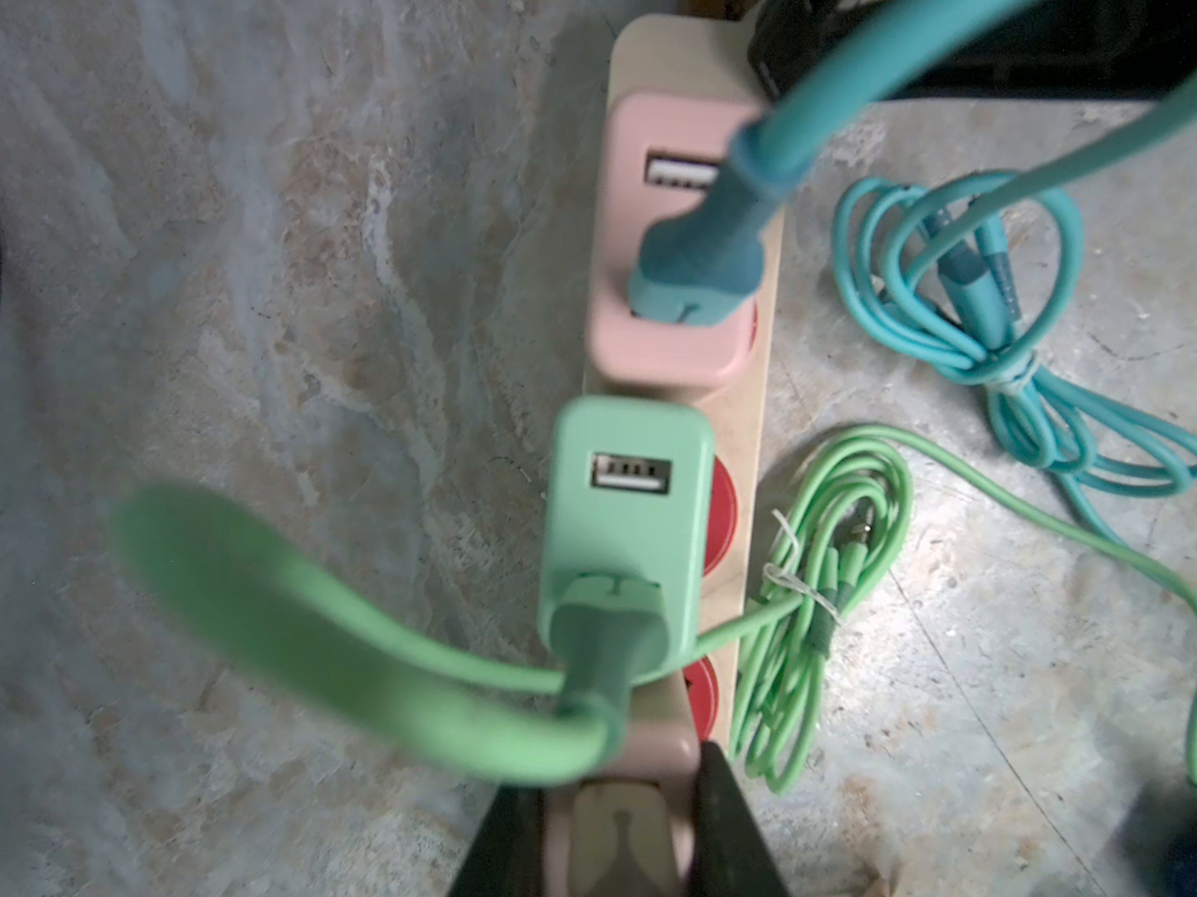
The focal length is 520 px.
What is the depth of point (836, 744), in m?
0.18
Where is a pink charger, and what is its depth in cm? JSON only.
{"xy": [668, 136], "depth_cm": 9.1}
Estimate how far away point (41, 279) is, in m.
0.16
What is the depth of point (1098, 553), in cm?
16.6
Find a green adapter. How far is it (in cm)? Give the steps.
Location: (633, 448)
Edge pixels: (542, 568), (700, 584)
Size in the image = sqrt((700 - 542)^2 + (584 - 568)^2) = 159 px
Physical size ≈ 2.6 cm
Distance from the camera = focal length * physical size / size in the image = 520 * 2.6 / 159 = 8.5 cm
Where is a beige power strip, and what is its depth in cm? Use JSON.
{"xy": [679, 55], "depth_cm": 12.4}
